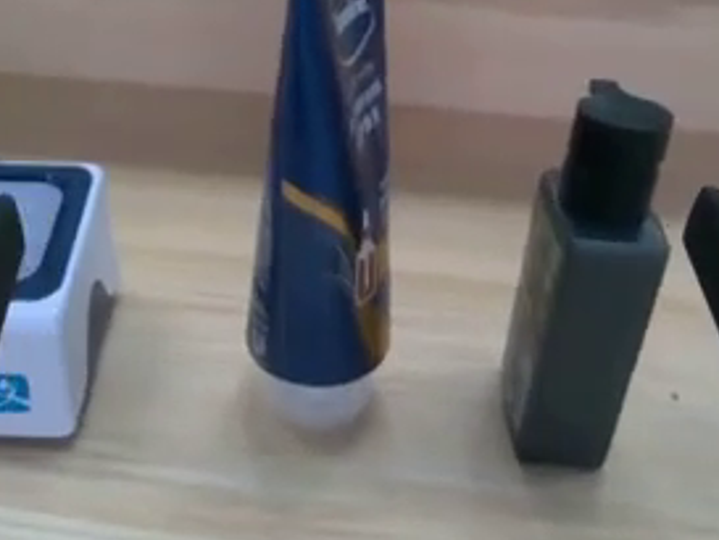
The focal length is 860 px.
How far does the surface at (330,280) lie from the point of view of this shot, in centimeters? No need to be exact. Roughly 30 centimeters.
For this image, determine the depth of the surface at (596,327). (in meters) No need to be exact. The surface at (596,327) sits about 0.30 meters away.
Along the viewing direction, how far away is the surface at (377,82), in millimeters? 292 millimeters.
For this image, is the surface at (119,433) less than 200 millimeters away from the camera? nope
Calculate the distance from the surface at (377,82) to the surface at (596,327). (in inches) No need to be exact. The distance is about 4 inches.
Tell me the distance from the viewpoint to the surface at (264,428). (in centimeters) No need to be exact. Maybe 35 centimeters.
